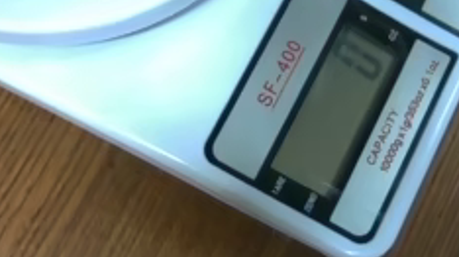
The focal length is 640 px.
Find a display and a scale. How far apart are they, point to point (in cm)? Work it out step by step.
Display: at (318, 146), depth: about 18.7 cm
Scale: at (257, 53), depth: about 18.8 cm
Difference across the image: about 3.2 cm
Depth difference = 18.8 - 18.7 = 0.1 cm
Distance = sqrt(difference across the image^2 + depth difference^2) = sqrt(3.2^2 + 0.1^2) = 3.2 cm
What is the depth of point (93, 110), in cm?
18.3
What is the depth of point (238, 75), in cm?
18.6
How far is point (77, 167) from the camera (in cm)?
20.4
